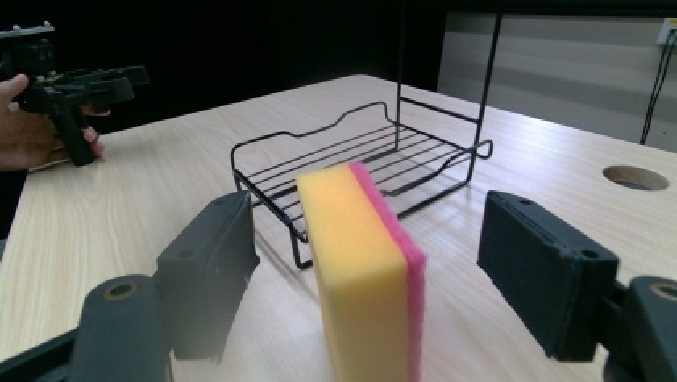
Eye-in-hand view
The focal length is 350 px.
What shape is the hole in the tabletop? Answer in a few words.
Round
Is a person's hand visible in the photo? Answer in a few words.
Yes, it is.
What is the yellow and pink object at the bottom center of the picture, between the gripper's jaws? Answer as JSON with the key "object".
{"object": "sponge"}
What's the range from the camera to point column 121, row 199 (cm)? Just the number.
36.6
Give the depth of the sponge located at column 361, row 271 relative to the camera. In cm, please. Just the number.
10.3
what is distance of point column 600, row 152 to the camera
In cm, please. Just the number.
38.2
